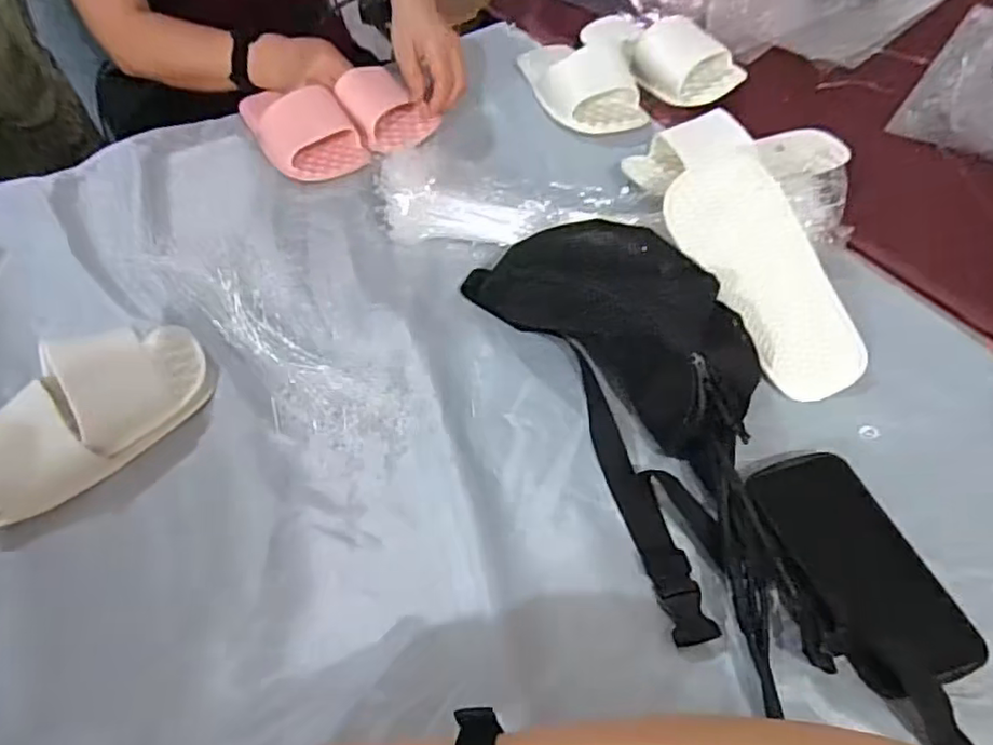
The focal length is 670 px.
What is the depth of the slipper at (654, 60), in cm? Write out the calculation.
Opposite edges: (607, 16), (718, 100)
Real span across the line of sight ≈ 17.0 cm
Apparent span = √((718 − 607)² + (100 − 16)²) = 139 px
Depth = focal length × real span ÷ apparent span = 670 × 17.0 ÷ 139 = 81.9 cm
